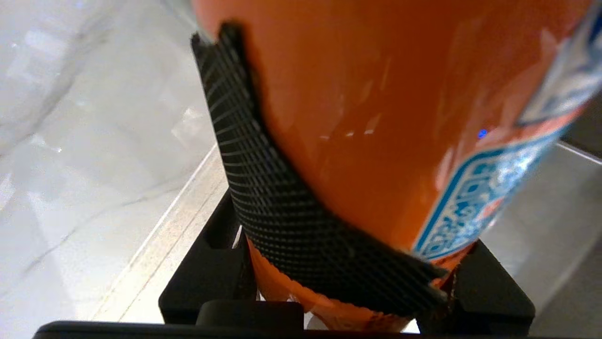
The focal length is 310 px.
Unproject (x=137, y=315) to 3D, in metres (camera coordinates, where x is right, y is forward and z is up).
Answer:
(-0.279, 0.510, -0.238)

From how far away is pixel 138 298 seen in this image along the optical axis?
20.58 inches

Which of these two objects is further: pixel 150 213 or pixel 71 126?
pixel 150 213

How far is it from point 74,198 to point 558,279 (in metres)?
0.699

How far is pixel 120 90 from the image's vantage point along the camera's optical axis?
0.340 metres

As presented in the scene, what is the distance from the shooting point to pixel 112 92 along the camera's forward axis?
1.101 ft

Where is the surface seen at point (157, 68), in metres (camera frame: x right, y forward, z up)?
(-0.169, 0.353, 0.123)

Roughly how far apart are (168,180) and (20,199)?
6.61 inches

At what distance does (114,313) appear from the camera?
20.21 inches

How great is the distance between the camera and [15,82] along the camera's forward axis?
278mm

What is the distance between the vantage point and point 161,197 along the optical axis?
0.466 meters

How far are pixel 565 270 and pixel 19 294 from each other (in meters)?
0.776

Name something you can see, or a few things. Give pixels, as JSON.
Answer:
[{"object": "orange bottle", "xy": [376, 117]}]

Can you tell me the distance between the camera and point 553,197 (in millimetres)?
511

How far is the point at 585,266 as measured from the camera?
18.22 inches

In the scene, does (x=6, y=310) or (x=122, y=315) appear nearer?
(x=6, y=310)

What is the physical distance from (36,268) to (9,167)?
0.499ft
